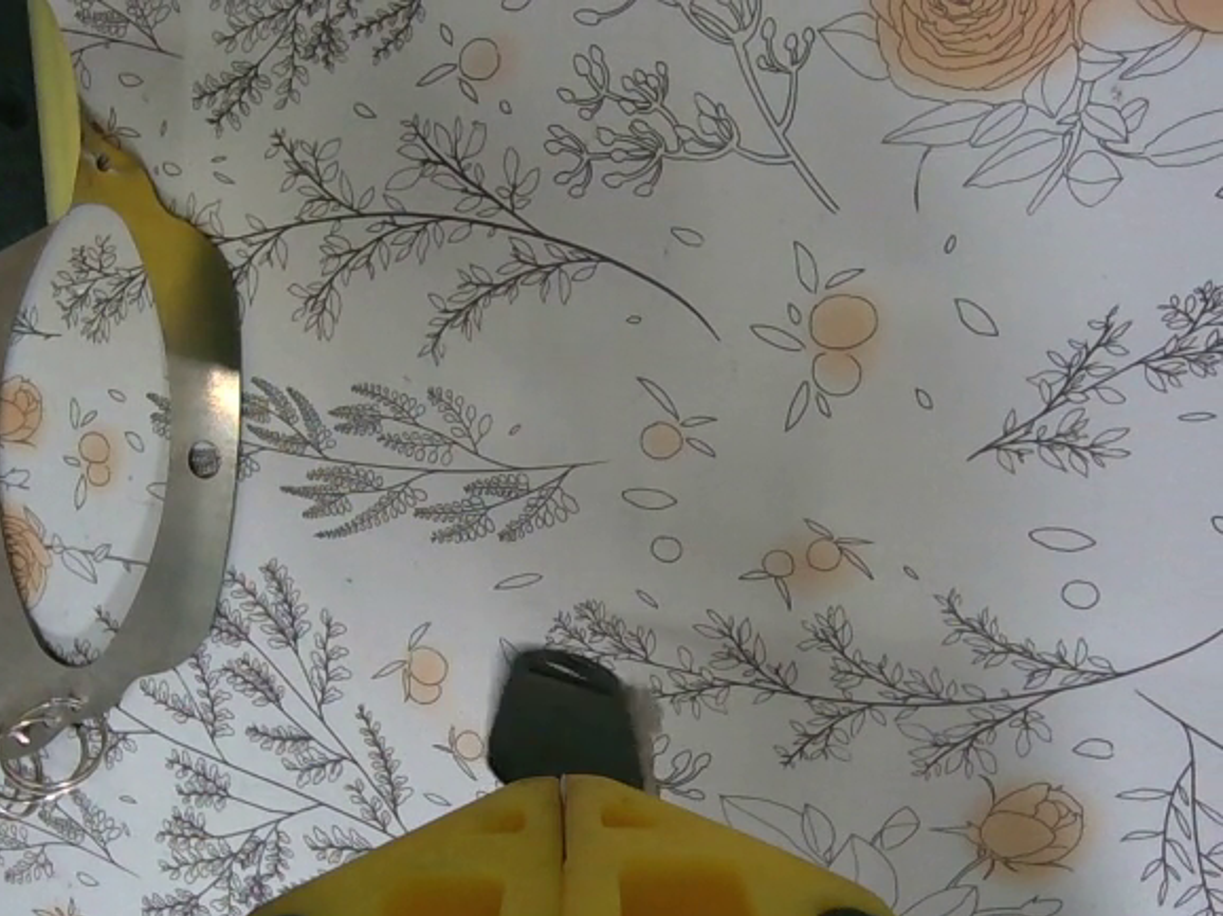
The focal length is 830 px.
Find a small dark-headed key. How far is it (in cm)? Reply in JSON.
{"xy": [563, 713], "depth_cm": 17.9}
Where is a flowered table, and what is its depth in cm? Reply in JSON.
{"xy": [885, 424], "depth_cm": 16.2}
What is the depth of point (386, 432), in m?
0.186
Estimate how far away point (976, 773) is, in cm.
16.4
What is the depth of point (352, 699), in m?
0.194
